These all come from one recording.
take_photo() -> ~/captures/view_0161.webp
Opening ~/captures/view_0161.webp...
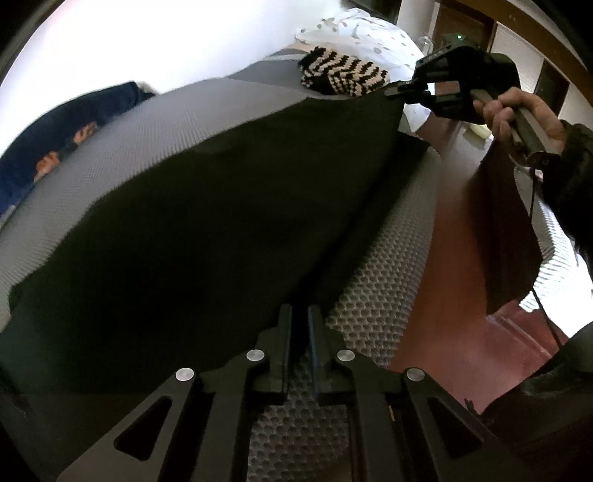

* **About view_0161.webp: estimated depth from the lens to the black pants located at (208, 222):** 6.6 in
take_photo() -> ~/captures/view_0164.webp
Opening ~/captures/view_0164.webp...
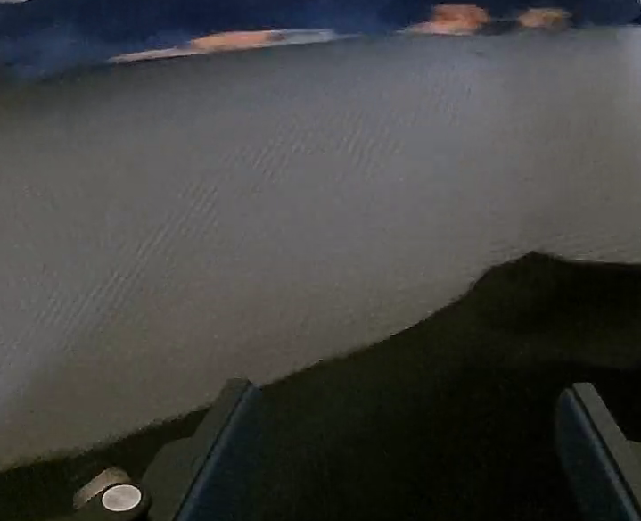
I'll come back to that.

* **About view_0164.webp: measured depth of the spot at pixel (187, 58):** 16.5 in
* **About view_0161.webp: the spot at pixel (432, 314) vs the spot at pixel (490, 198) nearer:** the spot at pixel (432, 314)
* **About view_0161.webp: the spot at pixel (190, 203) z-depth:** 6.9 in
